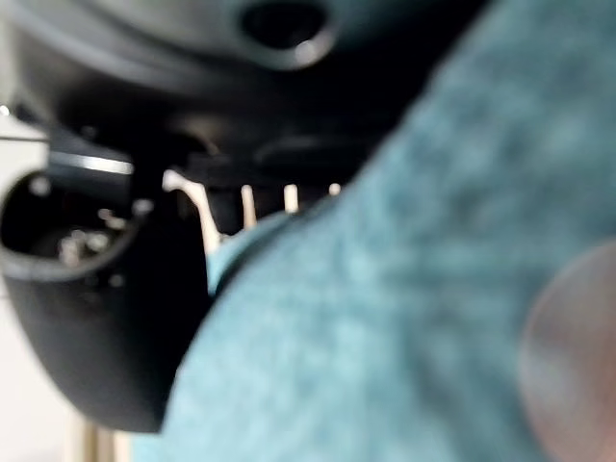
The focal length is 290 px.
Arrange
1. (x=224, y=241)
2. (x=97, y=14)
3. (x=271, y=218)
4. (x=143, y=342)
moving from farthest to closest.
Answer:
(x=224, y=241) → (x=271, y=218) → (x=143, y=342) → (x=97, y=14)

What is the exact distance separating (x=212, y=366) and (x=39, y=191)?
0.053 meters

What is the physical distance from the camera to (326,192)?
10.5cm

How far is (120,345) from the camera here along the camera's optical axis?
6.7 cm

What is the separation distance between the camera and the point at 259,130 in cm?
5.5

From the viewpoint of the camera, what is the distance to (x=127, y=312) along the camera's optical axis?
0.208 ft

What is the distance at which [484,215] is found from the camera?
4.7cm

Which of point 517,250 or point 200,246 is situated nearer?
point 517,250

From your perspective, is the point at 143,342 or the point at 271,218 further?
the point at 271,218

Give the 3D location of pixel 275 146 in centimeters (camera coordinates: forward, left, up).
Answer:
(5.9, 0.6, 1.9)

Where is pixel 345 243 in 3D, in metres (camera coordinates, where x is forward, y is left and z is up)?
(0.056, -0.007, -0.001)

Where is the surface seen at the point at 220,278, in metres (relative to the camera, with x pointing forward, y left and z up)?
(0.086, 0.026, -0.011)

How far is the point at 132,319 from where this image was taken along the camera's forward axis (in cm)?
6.5

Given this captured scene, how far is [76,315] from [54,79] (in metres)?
0.046

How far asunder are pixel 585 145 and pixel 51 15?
0.255 ft

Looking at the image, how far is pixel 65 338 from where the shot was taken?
65 millimetres

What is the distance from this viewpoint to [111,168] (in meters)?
0.059

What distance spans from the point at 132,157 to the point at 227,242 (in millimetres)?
52

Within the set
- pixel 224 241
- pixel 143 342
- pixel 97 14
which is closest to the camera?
pixel 97 14

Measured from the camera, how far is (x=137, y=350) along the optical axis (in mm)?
69

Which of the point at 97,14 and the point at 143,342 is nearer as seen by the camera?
the point at 97,14
